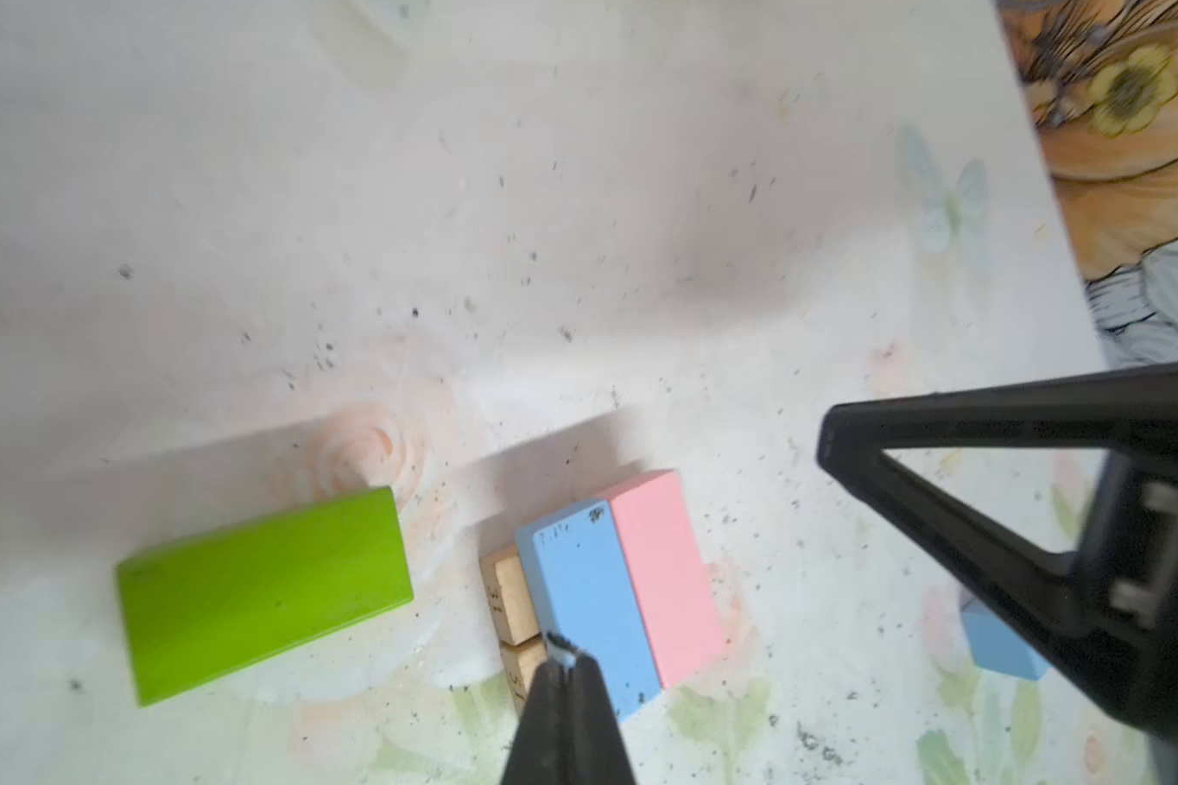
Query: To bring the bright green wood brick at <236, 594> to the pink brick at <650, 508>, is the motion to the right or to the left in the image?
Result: right
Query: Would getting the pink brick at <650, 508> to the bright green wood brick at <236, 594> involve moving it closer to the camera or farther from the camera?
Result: closer
